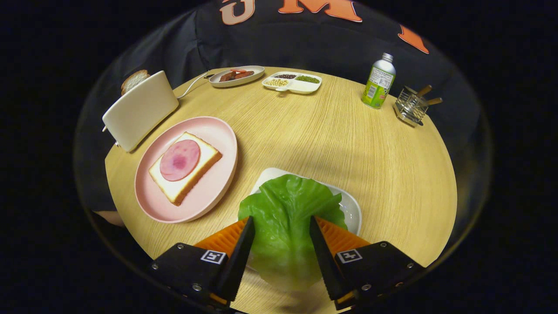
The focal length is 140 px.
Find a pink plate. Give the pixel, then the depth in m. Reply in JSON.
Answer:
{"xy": [218, 130], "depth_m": 0.223}

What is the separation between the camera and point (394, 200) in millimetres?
164

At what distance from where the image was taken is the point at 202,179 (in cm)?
18.3

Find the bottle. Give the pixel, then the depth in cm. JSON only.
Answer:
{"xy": [378, 81], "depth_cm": 21.4}

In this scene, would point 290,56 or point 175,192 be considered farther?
point 290,56

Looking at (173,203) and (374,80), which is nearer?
(173,203)

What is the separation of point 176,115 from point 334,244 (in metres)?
0.461

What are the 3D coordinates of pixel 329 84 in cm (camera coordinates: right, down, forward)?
(14.1, -27.3, 36.1)

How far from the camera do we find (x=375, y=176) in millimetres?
190

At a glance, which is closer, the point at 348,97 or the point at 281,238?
the point at 281,238

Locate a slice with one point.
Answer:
(134, 79)

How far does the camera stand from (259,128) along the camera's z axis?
251 millimetres

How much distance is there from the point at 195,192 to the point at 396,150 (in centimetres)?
35.9

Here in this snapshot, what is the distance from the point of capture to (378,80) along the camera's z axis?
0.690 ft

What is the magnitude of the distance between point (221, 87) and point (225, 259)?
500 millimetres

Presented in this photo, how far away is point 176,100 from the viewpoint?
0.279 m

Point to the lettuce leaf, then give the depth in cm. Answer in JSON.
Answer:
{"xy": [286, 218], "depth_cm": 13.1}

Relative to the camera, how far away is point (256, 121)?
0.263m

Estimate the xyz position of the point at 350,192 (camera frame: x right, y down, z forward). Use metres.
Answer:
(0.092, 0.047, 0.177)

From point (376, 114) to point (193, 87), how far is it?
647mm

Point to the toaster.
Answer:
[141, 109]

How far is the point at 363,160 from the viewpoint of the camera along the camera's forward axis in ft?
0.682
